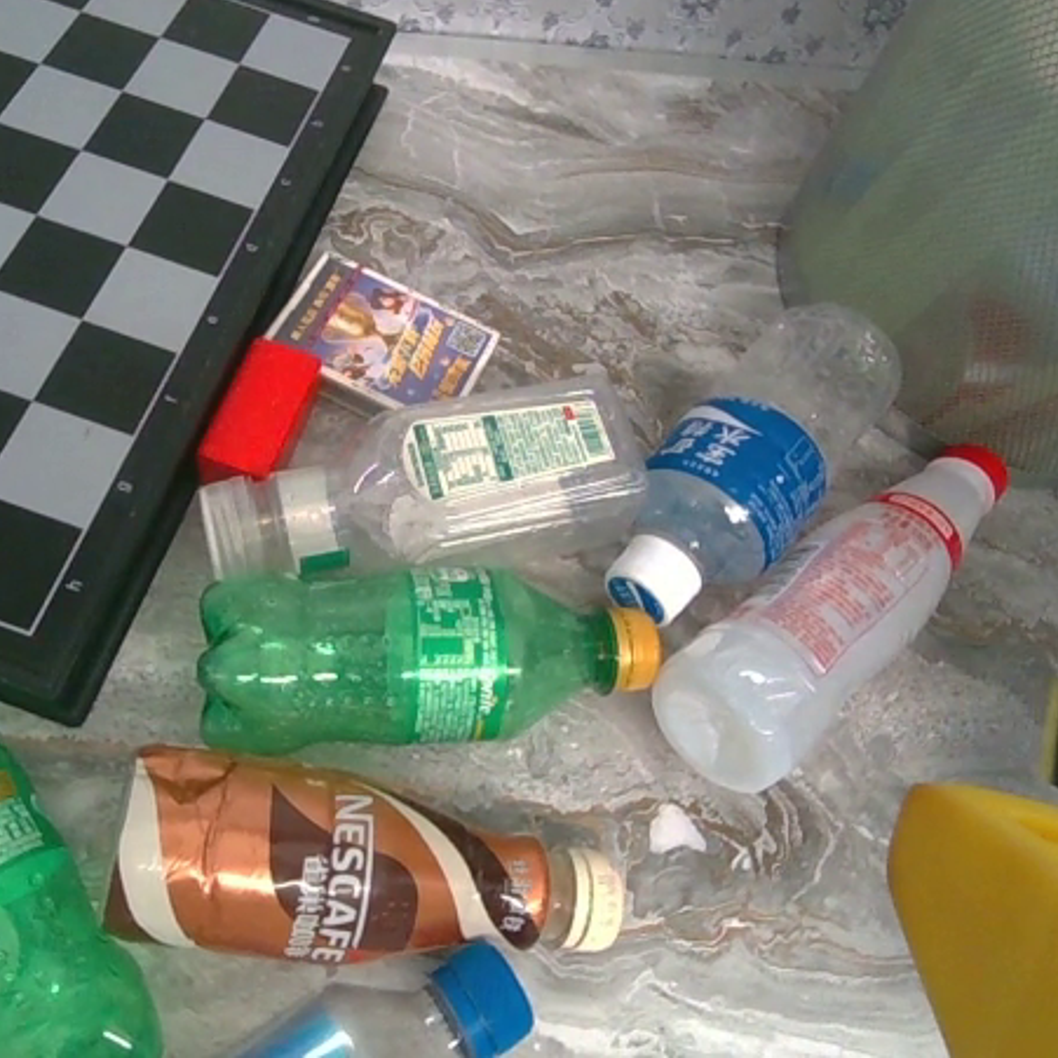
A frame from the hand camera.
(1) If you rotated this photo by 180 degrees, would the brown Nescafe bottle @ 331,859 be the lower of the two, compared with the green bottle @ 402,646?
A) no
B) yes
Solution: A
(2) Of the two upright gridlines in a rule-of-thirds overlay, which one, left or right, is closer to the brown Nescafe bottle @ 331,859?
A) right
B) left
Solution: B
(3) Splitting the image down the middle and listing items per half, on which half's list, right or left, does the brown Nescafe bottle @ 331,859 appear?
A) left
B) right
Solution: A
